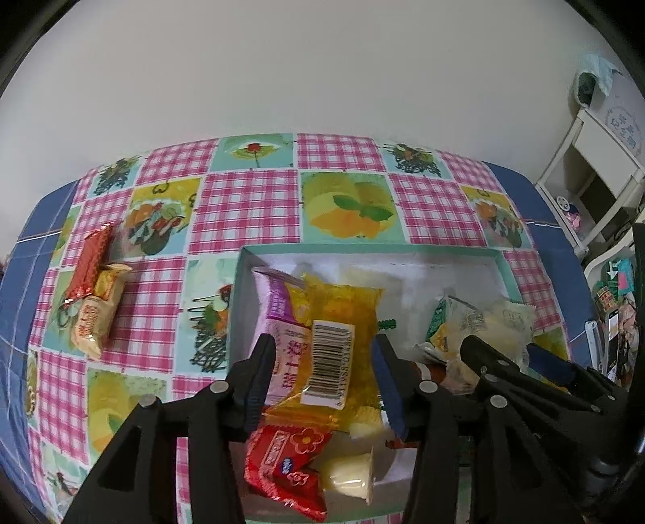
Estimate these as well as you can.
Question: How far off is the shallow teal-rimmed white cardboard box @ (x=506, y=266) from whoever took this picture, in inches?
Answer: 9.1 in, roughly.

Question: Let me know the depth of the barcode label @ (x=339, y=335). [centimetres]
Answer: It's about 13.9 cm away.

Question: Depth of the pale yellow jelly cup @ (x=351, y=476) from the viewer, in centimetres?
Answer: It's about 12.4 cm away.

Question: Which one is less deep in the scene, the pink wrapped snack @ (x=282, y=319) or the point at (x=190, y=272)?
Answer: the pink wrapped snack @ (x=282, y=319)

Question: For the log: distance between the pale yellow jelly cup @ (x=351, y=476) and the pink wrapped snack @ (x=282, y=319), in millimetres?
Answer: Roughly 121 mm in a straight line.

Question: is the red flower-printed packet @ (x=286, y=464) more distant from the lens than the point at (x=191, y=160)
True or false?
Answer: False.

